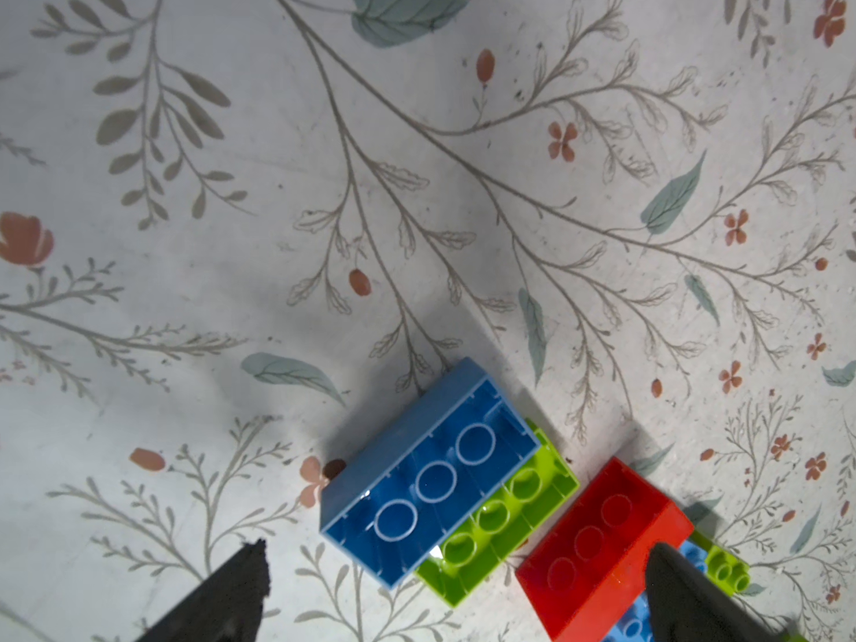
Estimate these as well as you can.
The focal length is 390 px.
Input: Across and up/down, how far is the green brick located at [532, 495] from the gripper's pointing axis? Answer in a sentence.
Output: The sideways and vertical offset from the gripper's axis to the green brick located at [532, 495] is 1.1 inches right and 0.9 inches down.
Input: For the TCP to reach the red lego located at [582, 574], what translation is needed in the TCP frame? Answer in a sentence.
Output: Reaching the red lego located at [582, 574] means the fingers travel 1.9 inches right, 1.9 inches down and 1.2 inches forward.
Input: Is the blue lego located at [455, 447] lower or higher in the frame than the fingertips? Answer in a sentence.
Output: The blue lego located at [455, 447] is higher in the frame.
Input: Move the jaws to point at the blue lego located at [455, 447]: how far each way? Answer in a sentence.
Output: For the TCP to aim directly at the blue lego located at [455, 447], the required in-plane correction is 0.0 inches right and 0.3 inches up.
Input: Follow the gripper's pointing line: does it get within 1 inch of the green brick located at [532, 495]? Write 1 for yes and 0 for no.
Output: 0
